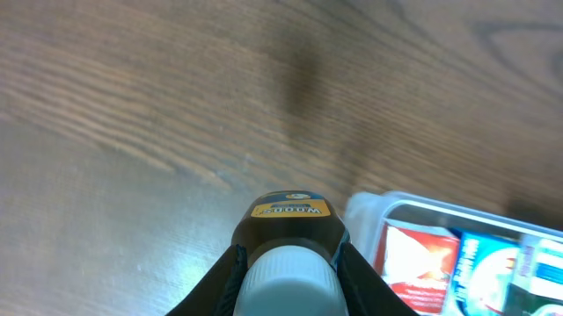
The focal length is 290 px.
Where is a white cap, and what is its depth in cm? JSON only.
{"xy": [290, 286], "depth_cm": 7.2}
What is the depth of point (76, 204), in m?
0.28
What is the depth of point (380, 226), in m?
0.28
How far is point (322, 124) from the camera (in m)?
0.30
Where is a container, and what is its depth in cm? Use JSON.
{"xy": [401, 206], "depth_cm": 30.3}
